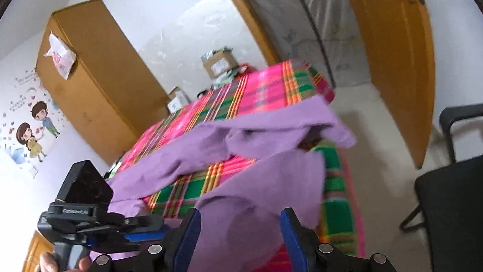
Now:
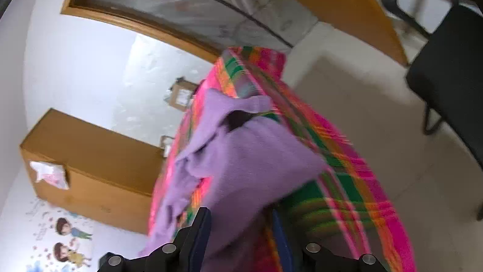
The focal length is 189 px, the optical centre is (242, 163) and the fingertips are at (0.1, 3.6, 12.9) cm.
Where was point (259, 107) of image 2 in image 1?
[344, 140]
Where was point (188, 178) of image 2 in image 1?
[217, 148]
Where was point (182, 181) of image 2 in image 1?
[209, 147]
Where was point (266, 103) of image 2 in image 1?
[348, 142]
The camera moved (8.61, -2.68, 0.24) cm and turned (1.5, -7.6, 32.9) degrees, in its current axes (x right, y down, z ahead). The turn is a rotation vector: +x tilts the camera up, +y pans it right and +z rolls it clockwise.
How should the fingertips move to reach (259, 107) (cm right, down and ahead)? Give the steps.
In image 1: (344, 140)
Lens distortion: too large to triangulate
Estimated depth ≈ 16.2 cm
Right of the camera = (x − centre x) × depth ÷ focal length = (259 − 242) × 16.2 ÷ 189 = 1.5 cm
Down from the camera = (y − centre y) × depth ÷ focal length = (107 − 163) × 16.2 ÷ 189 = -4.8 cm
From the fingertips = (right, down, depth) − fingertips = (1.5, -4.8, 16.2) − (0.1, 3.6, 12.9) = (1.4, -8.4, 3.3) cm
If I closed now, would that point be between the fingertips? no
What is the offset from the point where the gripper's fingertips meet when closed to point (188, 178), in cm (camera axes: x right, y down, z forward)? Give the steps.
In image 1: (217, 148)
Lens distortion: small
Without the rotation = (217, 148) rotated by (-1.5, 7.6, -32.9) degrees = (238, 162)
Disparity in x = 238 − 188 = 50 px
Pixels from centre = 238 − 242 = -4 px
Depth = (focal length × move right − pixels from centre × move ahead) ÷ disparity = (189 × 8.61 − (-4) × 0.24) ÷ 50 = (1627.29 − (-0.96)) ÷ 50 = 1628.25 ÷ 50 = 32.6 cm
Right of the camera ≈ -9.6 cm
Down from the camera ≈ 2.7 cm
From the fingertips = (right, down, depth) − fingertips = (-9.6, 2.7, 32.6) − (0.1, 3.6, 12.9) = (-9.7, -0.9, 19.7) cm
If I closed now, would that point be between the fingertips? no
